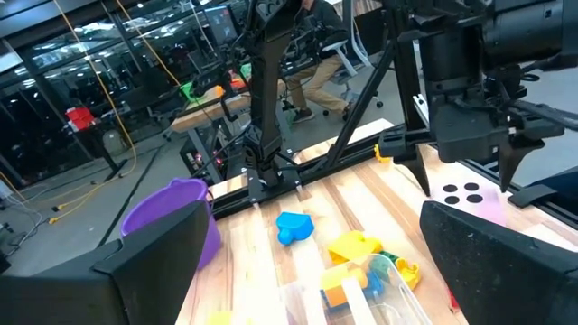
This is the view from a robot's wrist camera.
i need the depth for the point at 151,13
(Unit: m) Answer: Approximately 3.836 m.
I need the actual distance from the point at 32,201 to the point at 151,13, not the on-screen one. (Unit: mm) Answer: I'd say 3268 mm.
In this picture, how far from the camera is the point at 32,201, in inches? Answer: The depth is 169.3 in.
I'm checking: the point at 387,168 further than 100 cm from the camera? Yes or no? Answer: no
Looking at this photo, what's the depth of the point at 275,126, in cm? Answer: Depth: 61.9 cm.
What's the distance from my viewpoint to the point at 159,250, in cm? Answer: It's 7.3 cm away.
